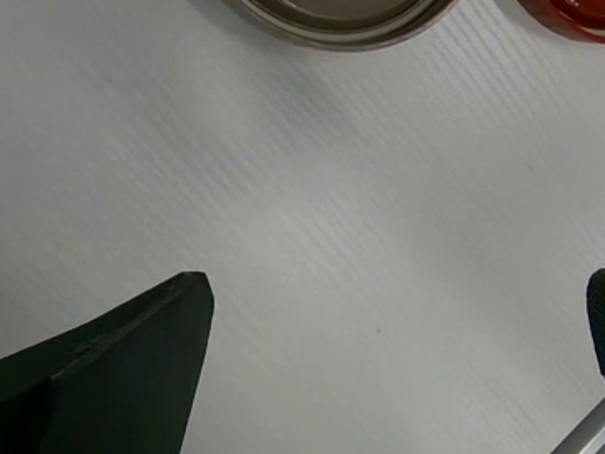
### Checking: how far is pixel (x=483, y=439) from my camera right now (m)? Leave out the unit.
0.313

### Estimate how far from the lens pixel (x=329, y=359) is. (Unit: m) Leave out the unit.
0.281

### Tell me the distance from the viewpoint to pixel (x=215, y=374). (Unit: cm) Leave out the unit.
27.0

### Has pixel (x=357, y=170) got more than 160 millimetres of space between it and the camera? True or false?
true

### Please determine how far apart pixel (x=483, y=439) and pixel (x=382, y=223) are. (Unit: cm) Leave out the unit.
12.6

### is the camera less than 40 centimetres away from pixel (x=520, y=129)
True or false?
true

